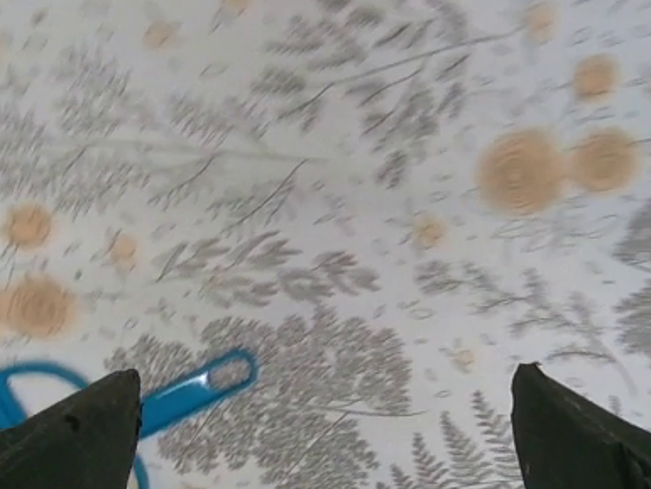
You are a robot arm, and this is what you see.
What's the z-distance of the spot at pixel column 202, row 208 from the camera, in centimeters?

31.6 cm

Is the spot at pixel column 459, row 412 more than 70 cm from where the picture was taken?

no

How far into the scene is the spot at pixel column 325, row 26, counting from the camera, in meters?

0.309 m

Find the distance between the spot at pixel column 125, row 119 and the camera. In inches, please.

12.2 in

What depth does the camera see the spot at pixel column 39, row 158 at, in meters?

0.311 m

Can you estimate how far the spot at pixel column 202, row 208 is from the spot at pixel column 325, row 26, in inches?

4.0 in

